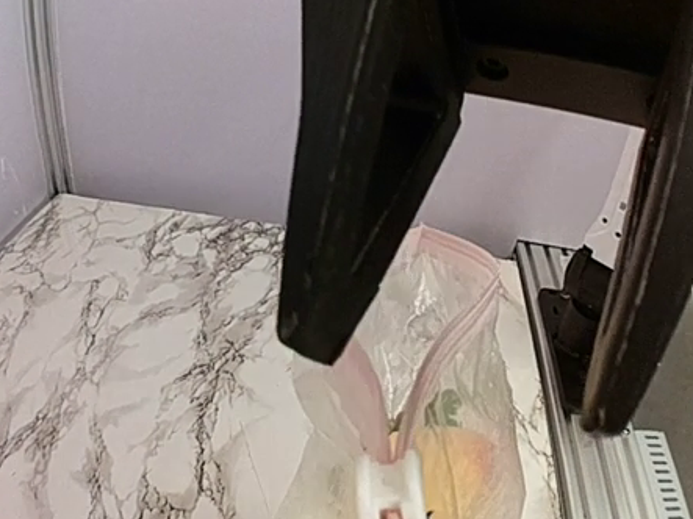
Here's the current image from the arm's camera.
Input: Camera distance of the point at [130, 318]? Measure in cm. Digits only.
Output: 55.4
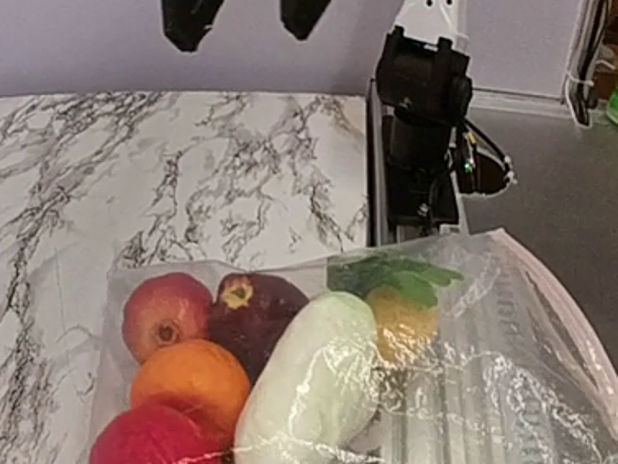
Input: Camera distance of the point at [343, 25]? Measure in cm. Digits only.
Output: 70.8
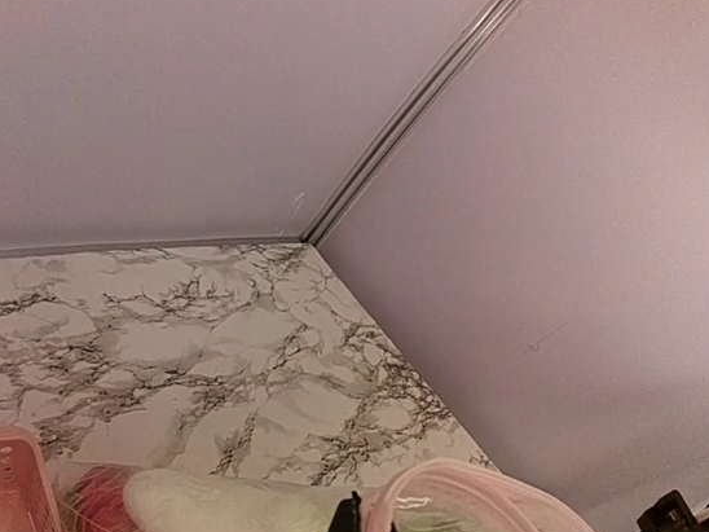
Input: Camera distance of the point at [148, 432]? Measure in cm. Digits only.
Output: 36.7
